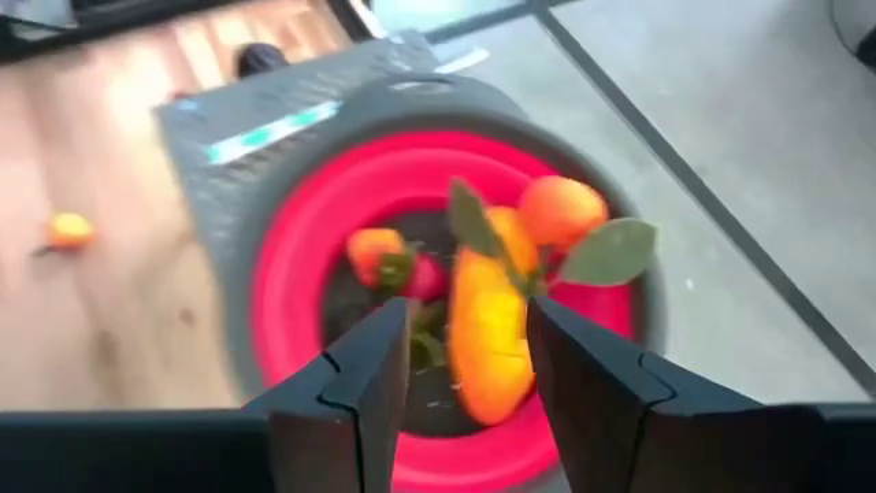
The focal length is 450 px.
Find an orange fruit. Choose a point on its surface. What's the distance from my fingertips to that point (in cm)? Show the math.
Where the fingertips would meet: at (479, 320), depth ≈ 10.9 cm
Orange fruit: at (561, 207), depth ≈ 21.4 cm
Ahead = object depth - fingertip depth = 21.4 - 10.9 = 10.5 cm
Right of the fingertips ≈ 4.9 cm
Down from the fingertips ≈ -3.6 cm
Straight-line distance = √(ahead² + right² + down²) = √(10.5² + 4.9² + (-3.6)²) = 12.1 cm
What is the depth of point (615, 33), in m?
1.868
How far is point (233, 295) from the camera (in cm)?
18.9
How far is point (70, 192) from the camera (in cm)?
43.3
